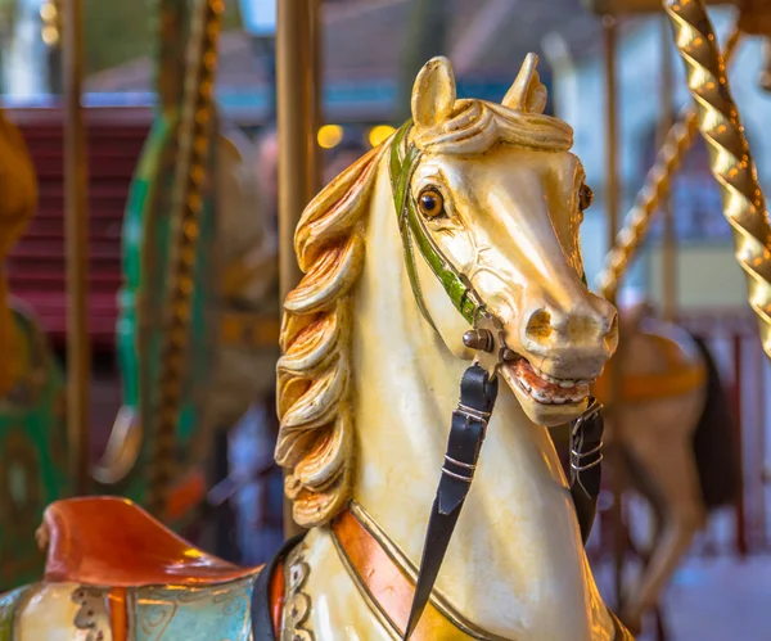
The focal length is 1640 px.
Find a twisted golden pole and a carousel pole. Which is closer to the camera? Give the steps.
Twisted golden pole: at (653, 192), depth ≈ 321.7 cm
Carousel pole: at (618, 359), depth ≈ 412.6 cm
Compare the depths: 321.7 < 412.6
Closer: twisted golden pole
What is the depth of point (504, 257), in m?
2.031
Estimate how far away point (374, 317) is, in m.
2.210
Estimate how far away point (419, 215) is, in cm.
211.8
